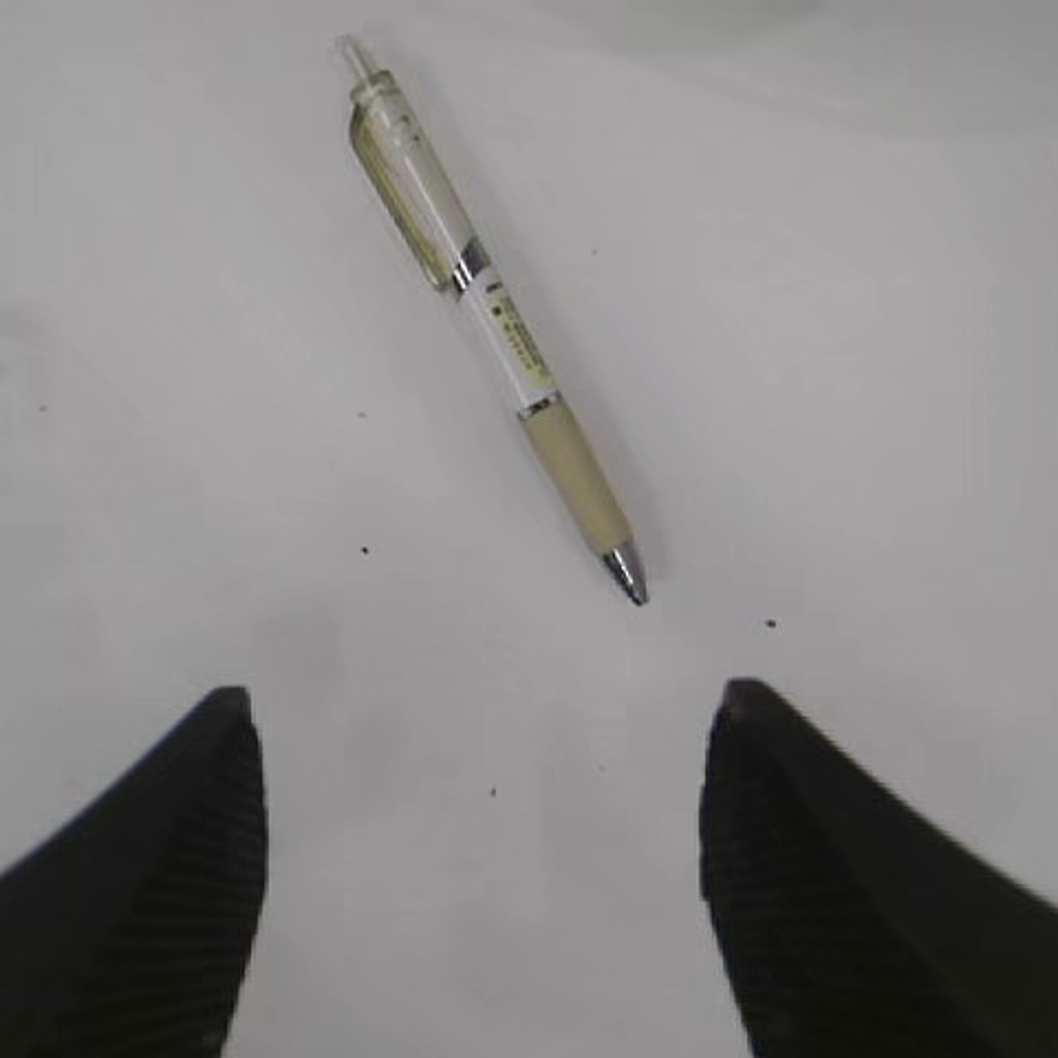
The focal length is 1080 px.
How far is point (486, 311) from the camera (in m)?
0.251
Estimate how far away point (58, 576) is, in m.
0.265
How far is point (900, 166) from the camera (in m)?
0.259
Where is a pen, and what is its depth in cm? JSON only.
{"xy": [393, 153], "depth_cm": 24.7}
